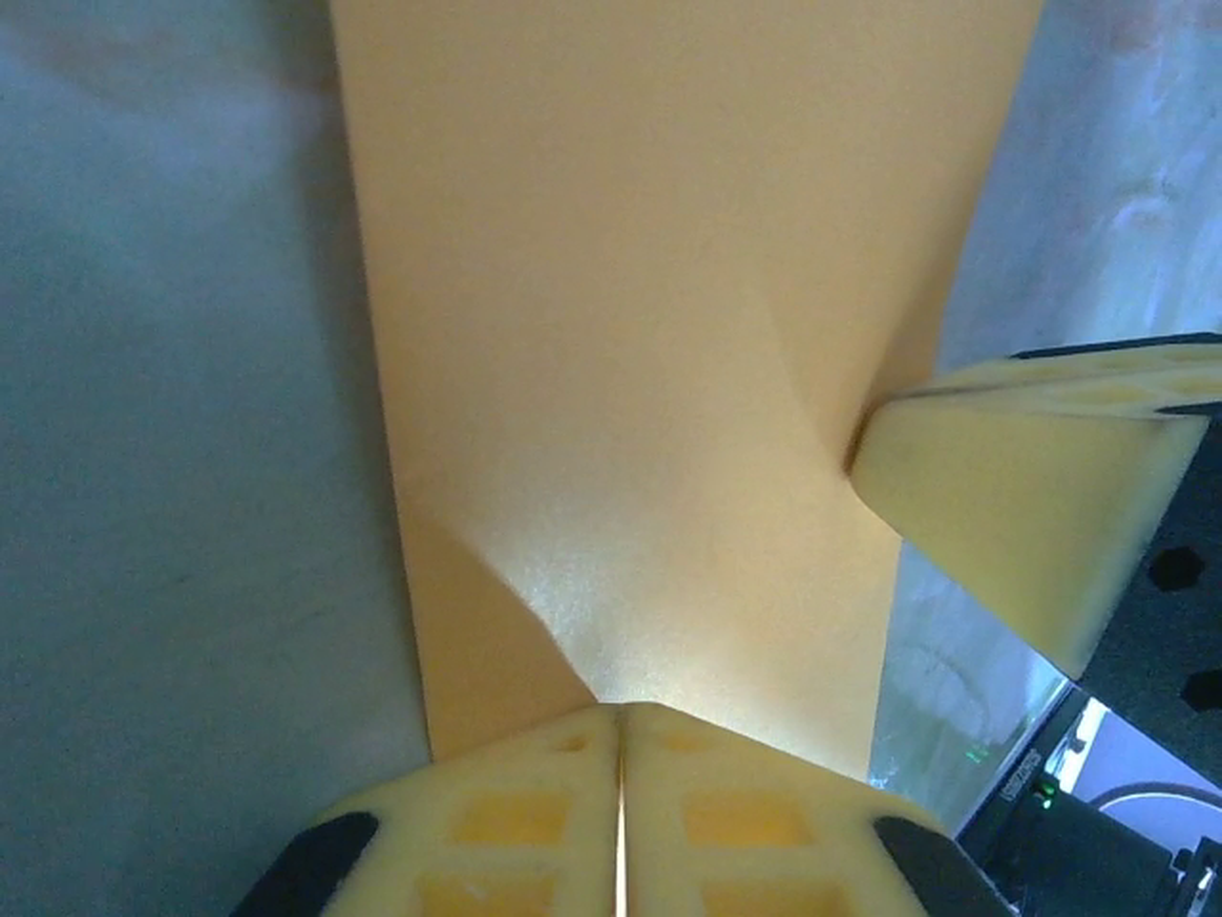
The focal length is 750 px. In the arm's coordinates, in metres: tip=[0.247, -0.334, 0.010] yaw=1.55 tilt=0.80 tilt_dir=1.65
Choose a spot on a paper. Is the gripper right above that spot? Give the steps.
Paper: at (650, 344)
Spot straight below the gripper: (619, 692)
Gap right in the picture ≈ 0.001 m
Gap up in the picture ≈ 0.046 m
Picture right, in the arm's axes = (cos(yaw), sin(yaw)) = (cos(1.55), sin(1.55)) = (0.021, 1.000)
Picture up, in the arm's axes = (-sin(yaw), cos(yaw)) = (-1.000, 0.021)
Move = gap right × picture right + gap up × picture up = 0.001 × (0.021, 1.000) + 0.046 × (-1.000, 0.021) = (-0.046, 0.002) m
Goal = tip + move = (0.247, -0.334) + (-0.046, 0.002) = (0.201, -0.332) m
Distance to move = √((-0.046)² + 0.002²) = 0.046 m
Lined up (within 0.02 m)? 0.046 ≥ 0.02, so no
